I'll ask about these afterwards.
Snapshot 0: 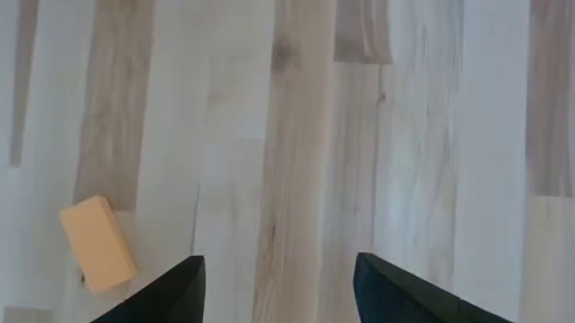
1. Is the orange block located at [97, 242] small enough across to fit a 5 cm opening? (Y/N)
Y.
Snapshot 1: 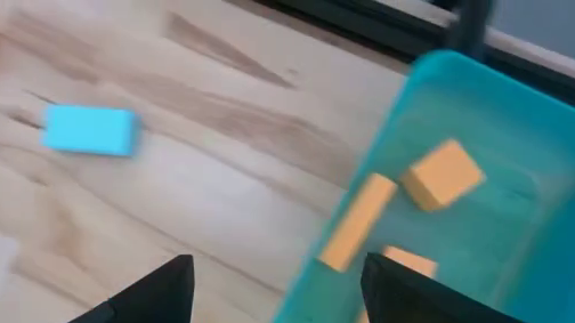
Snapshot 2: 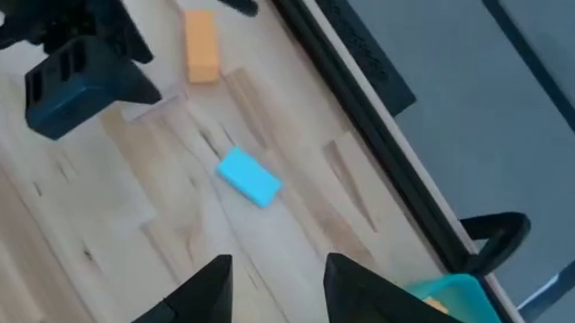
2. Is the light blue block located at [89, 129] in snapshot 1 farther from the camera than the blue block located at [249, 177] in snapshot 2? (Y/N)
N.
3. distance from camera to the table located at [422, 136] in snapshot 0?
25.4 cm.
